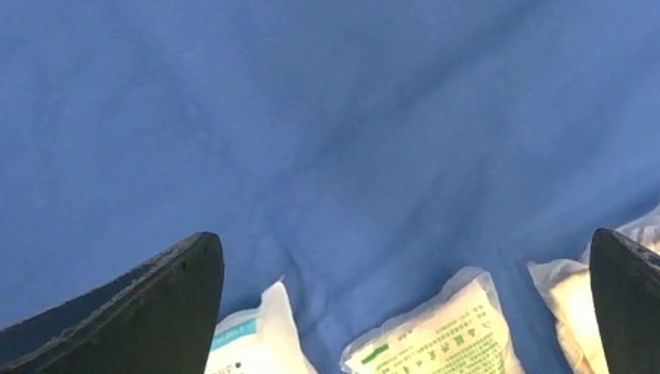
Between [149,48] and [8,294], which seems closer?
[149,48]

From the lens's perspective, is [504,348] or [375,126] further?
[375,126]

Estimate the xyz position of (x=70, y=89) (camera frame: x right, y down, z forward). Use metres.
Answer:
(-0.133, -0.051, 0.347)

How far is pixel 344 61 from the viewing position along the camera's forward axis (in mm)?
324

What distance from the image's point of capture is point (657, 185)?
1.006 feet

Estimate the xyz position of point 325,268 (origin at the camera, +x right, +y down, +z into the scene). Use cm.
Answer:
(-0.1, 4.2, 33.6)

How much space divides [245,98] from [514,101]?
137 mm

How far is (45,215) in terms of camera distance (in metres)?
0.355

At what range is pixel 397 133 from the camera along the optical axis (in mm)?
324

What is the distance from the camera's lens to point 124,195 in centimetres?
34.8

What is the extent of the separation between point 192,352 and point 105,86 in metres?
0.245

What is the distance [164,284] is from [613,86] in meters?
0.263

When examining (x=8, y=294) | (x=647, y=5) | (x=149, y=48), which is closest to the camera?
(x=647, y=5)

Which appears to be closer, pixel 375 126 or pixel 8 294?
pixel 375 126

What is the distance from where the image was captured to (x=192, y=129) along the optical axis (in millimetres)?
339

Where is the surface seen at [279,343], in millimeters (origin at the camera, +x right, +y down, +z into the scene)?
(-23, 74, 309)

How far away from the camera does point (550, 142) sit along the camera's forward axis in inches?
12.30

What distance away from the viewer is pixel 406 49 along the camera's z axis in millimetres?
319

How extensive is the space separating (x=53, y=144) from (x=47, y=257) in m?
0.060

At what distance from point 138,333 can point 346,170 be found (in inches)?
8.99

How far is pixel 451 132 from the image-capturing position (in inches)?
12.58

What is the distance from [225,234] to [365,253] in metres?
0.074

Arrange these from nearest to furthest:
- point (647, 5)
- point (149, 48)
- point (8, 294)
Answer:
point (647, 5), point (149, 48), point (8, 294)
